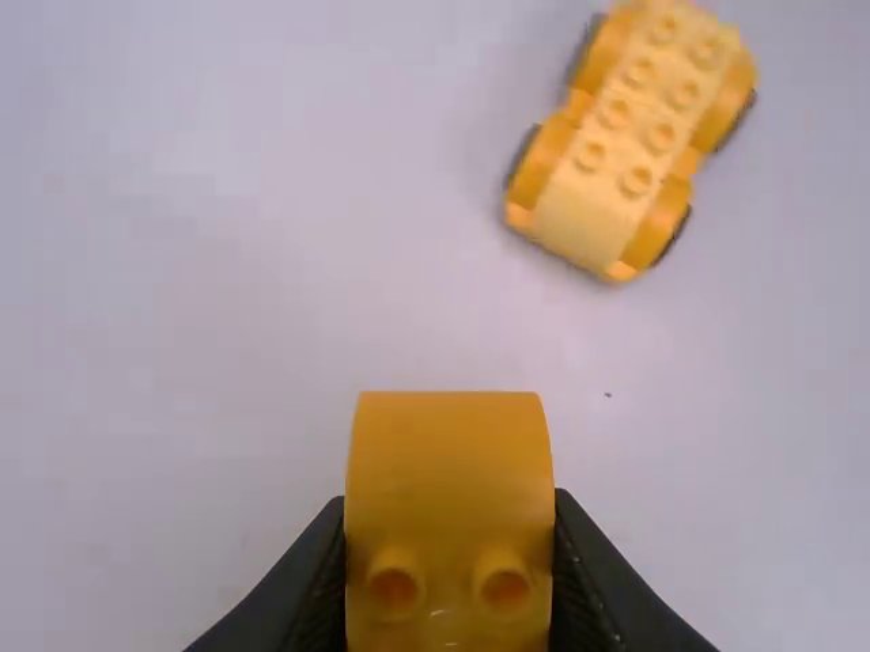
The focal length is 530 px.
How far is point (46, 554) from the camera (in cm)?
20.0
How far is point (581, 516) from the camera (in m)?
0.08
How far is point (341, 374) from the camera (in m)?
0.20
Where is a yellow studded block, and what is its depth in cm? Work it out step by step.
Position in the image: (451, 492)
Edge pixels: (345, 522), (553, 522)
Size in the image = 553 − 345 = 208 px
Actual size ≈ 3.2 cm
Depth = focal length × actual size / size in the image = 530 × 3.2 / 208 = 8.2 cm
